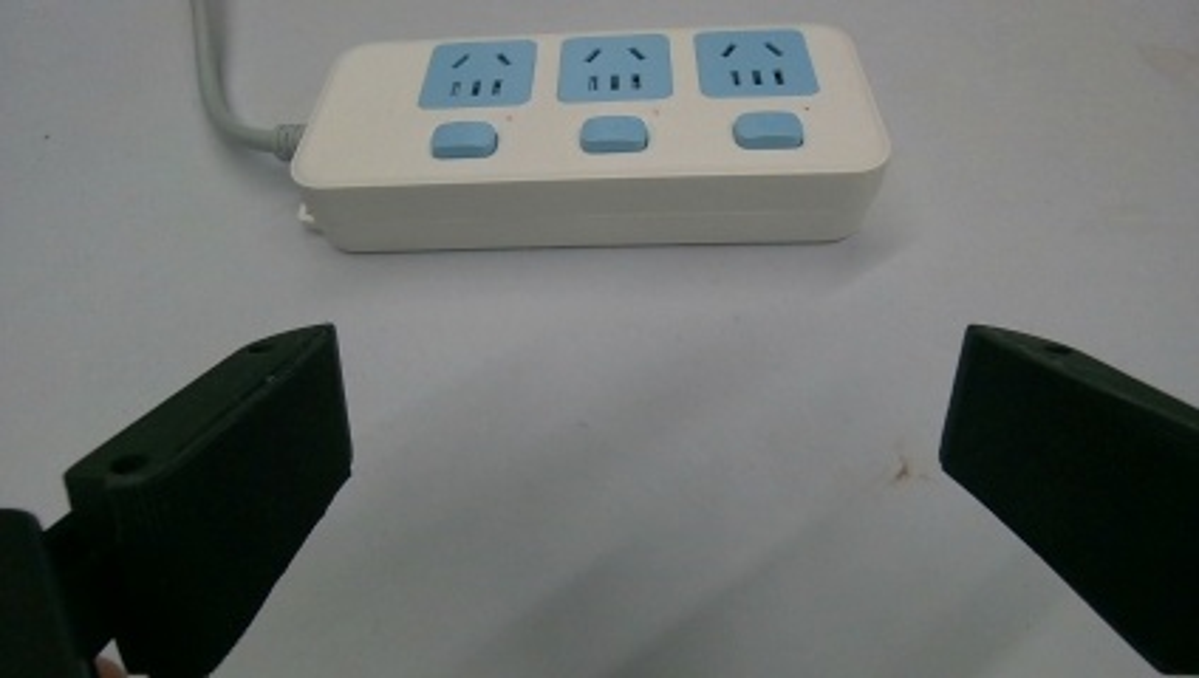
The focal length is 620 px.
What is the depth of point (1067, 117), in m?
0.21
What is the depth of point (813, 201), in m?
0.17
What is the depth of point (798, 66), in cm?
18.2
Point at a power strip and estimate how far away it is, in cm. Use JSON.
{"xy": [663, 137], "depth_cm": 16.8}
